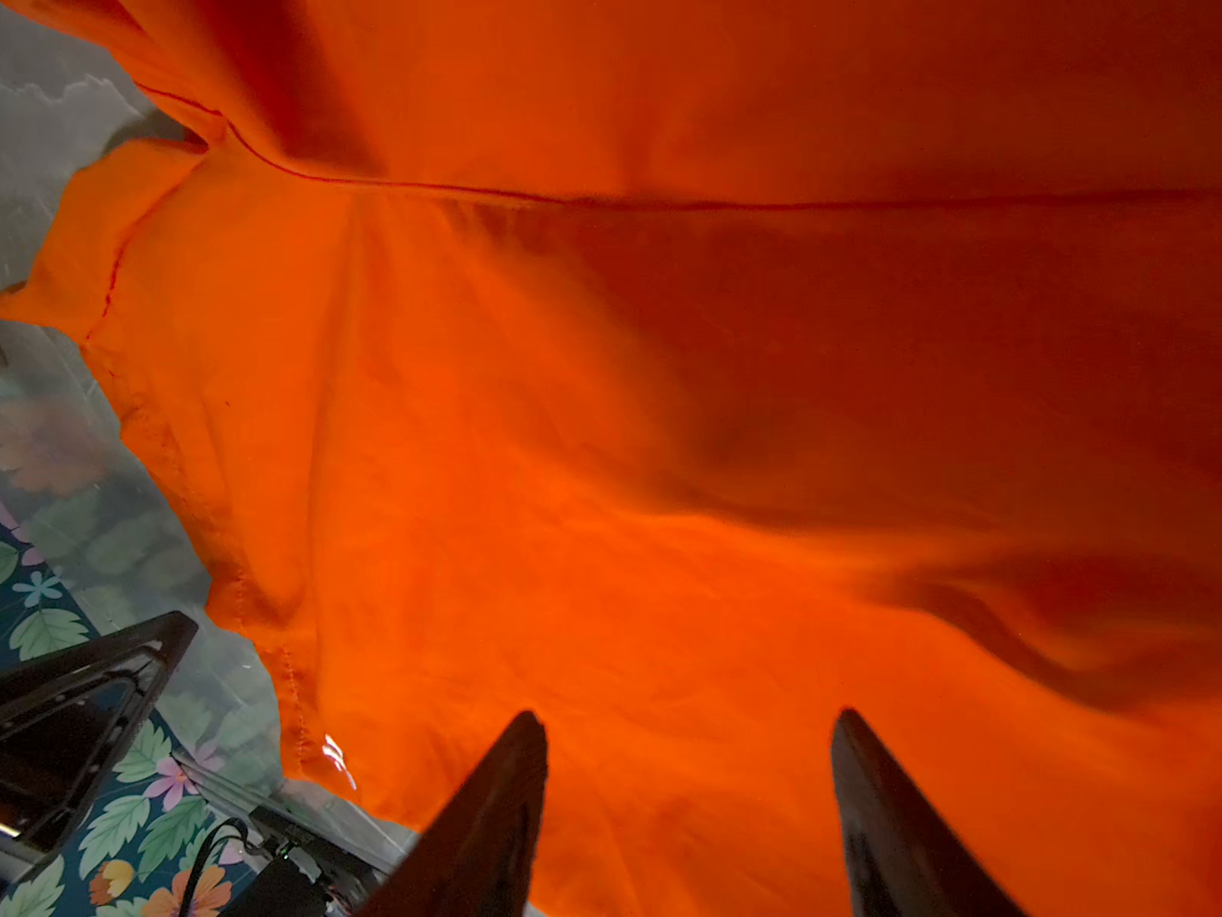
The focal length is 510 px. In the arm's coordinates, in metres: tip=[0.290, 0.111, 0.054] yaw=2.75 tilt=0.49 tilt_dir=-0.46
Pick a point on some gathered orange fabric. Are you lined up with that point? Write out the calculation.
Gathered orange fabric: pixel (691, 374)
Where the gripper would land: (748, 602)
Gap right in the picture ≈ -0.016 m
Gap up in the picture ≈ 0.052 m
Picture right, in the arm's axes = (cos(yaw), sin(yaw)) = (cos(2.75), sin(2.75)) = (-0.924, 0.382)
Picture up, in the arm's axes = (-sin(yaw), cos(yaw)) = (-0.382, -0.924)
Move = gap right × picture right + gap up × picture up = -0.016 × (-0.924, 0.382) + 0.052 × (-0.382, -0.924) = (-0.005, -0.054) m
Goal = tip + move = (0.290, 0.111) + (-0.005, -0.054) = (0.285, 0.057) m
Length of the move = √((-0.005)² + (-0.054)²) = 0.054 m
Lined up (within 0.02 m)? 0.054 ≥ 0.02, so no
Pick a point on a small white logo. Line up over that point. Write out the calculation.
Small white logo: pixel (330, 746)
Where the gripper would land: (748, 602)
Gap right in the picture ≈ -0.235 m
Gap up in the picture ≈ -0.183 m
Picture right, in the arm's axes = (cos(yaw), sin(yaw)) = (cos(2.75), sin(2.75)) = (-0.924, 0.382)
Picture up, in the arm's axes = (-sin(yaw), cos(yaw)) = (-0.382, -0.924)
Move = gap right × picture right + gap up × picture up = -0.235 × (-0.924, 0.382) + (-0.183) × (-0.382, -0.924) = (0.287, 0.079) m
Goal = tip + move = (0.290, 0.111) + (0.287, 0.079) = (0.577, 0.190) m
Length of the move = √(0.287² + 0.079²) = 0.298 m
Lined up before the move (within 0.02 m)? 0.298 ≥ 0.02, so no
